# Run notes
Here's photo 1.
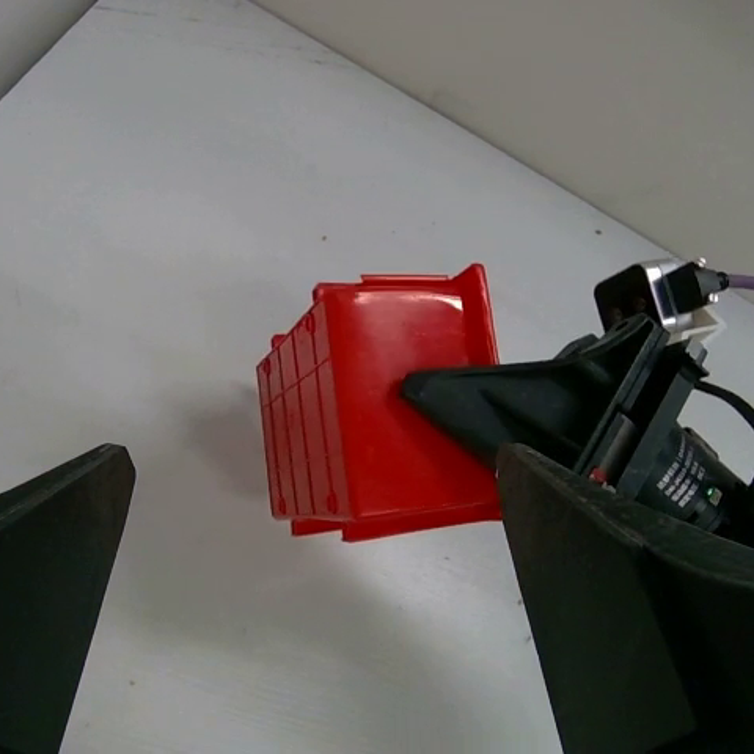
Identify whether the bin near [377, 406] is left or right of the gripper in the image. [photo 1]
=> Right.
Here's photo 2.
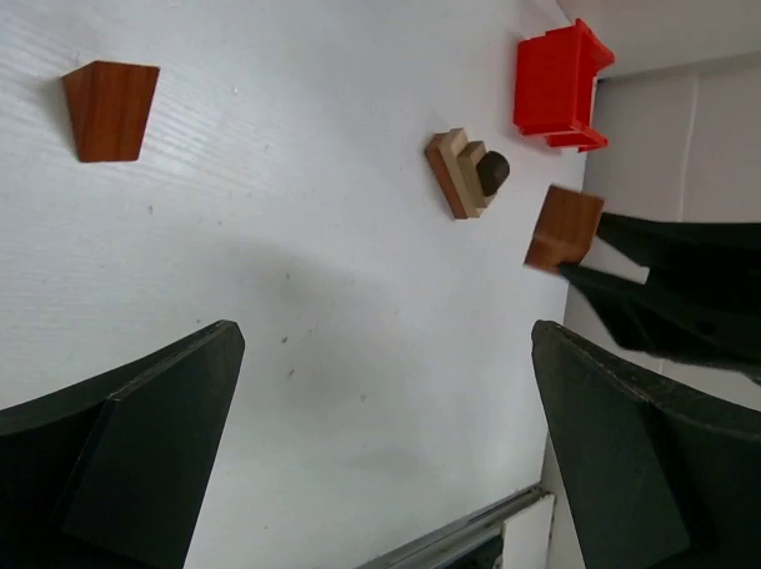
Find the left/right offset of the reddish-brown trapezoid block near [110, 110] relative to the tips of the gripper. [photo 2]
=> Left by 5.2 inches.
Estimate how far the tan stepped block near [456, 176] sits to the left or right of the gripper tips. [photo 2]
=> Right by 2.3 inches.
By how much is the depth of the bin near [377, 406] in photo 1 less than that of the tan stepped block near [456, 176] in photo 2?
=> 8.1 inches.
